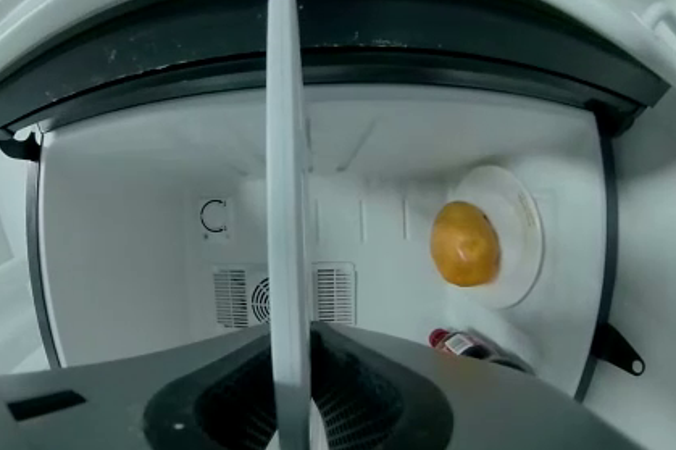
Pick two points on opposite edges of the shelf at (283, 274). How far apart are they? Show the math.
Actual size ≈ 1.2 cm
Edge pixels: (268, 275), (308, 274)
Apparent size = √((308 − 268)² + (275 − 274)²) = 40 px
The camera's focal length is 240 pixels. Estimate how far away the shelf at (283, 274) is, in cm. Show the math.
Distance = focal length × actual size / apparent size = 240 × 1.2 / 40 = 7.2 cm
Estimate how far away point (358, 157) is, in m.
0.212
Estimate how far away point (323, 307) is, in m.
0.325
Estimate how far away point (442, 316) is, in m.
0.307
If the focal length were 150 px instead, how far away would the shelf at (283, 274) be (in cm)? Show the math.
Distance = focal length × actual size / apparent size = 150 × 1.2 / 40 = 4.5 cm
